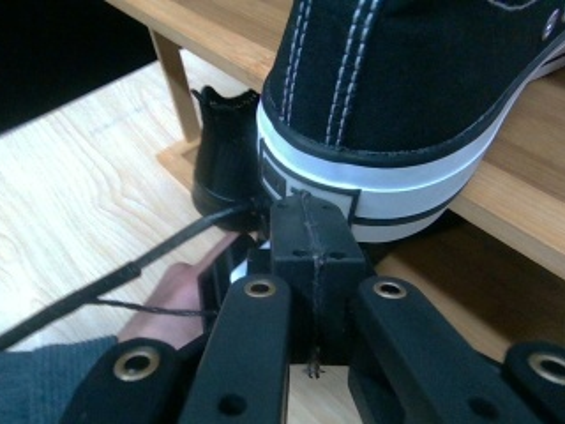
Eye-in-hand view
Prompt: How much more depth does point (x=126, y=163) have than point (x=196, y=179)? Round it.
Response: about 9cm

Prompt: Q: distance between point (x=126, y=163) and point (x=191, y=251)? Round it.
Response: about 15cm

Prompt: please estimate depth for point (x=188, y=37)
Round it.
Response: about 21cm

Prompt: Which one's further back, point (x=316, y=315) or point (x=435, y=242)?
Response: point (x=435, y=242)

